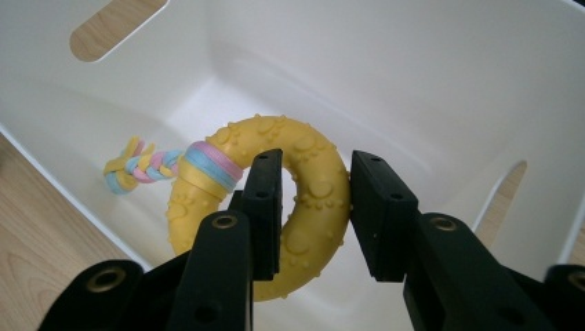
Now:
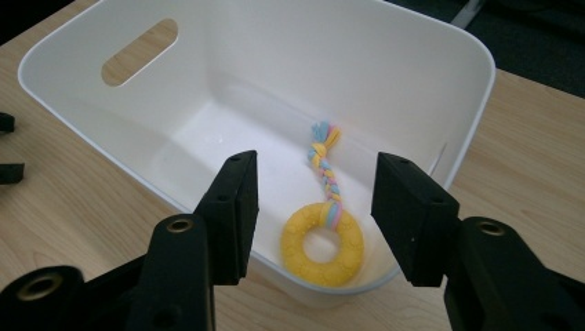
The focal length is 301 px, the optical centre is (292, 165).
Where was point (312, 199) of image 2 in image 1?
hidden
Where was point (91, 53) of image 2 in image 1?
[52, 17]
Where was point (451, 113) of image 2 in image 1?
[528, 116]
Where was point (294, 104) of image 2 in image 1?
[312, 84]
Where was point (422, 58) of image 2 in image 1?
[499, 39]
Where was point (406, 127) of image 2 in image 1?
[455, 125]
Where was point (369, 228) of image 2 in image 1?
hidden
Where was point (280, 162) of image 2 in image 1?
hidden
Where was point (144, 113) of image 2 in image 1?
[131, 94]
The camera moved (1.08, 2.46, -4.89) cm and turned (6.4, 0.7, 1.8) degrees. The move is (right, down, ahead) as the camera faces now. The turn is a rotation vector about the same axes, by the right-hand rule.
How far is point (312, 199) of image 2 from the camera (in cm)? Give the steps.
In image 1: hidden, so can't triangulate
Depth ≈ 28.9 cm
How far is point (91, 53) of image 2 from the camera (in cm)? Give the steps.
In image 1: (52, 17)
Lens distortion: small
Corrected for the turn = (52, 17) rotated by (-6.4, -0.7, -1.8) degrees = (53, 63)
Parallax in x = 53 − 91 = -38 px
Pixels from centre = 53 − 292 = -239 px
Depth = (focal length × move right − pixels from centre × move ahead) ÷ parallax = (301 × 1.08 − (-239) × (-4.89)) ÷ (-38) = (325.08 − 1168.71) ÷ (-38) = -843.63 ÷ (-38) = 22.2 cm
